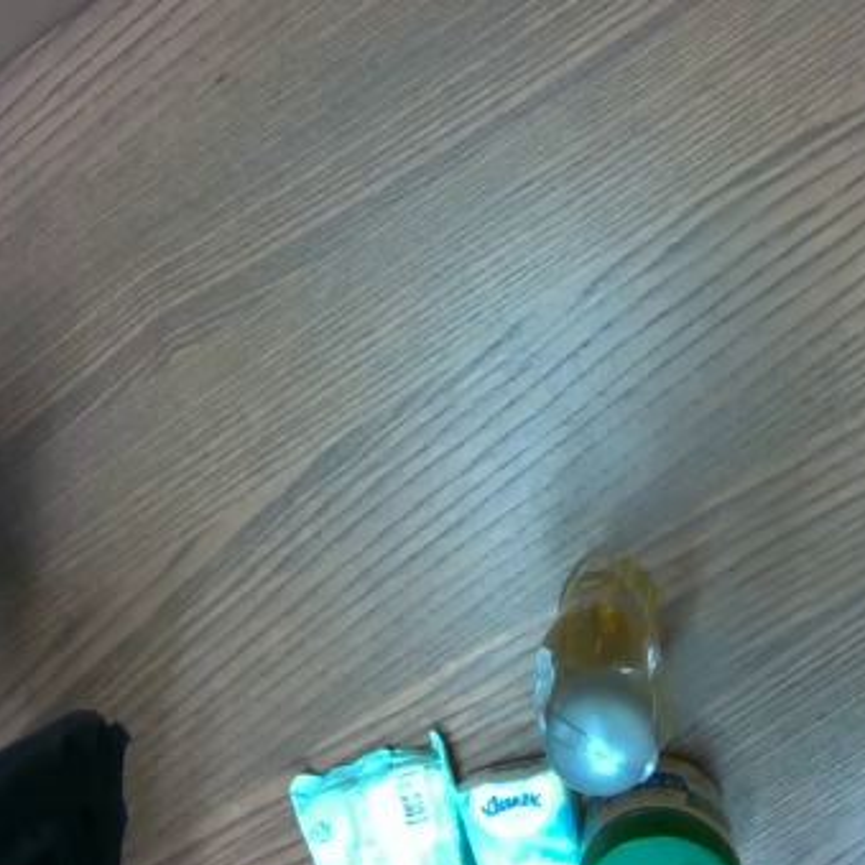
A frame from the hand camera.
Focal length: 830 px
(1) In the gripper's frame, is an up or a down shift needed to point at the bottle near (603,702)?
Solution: It's down.
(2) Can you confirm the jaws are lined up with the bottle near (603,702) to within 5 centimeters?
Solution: no
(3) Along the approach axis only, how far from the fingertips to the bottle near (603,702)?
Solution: Around 10.9 centimeters to go.
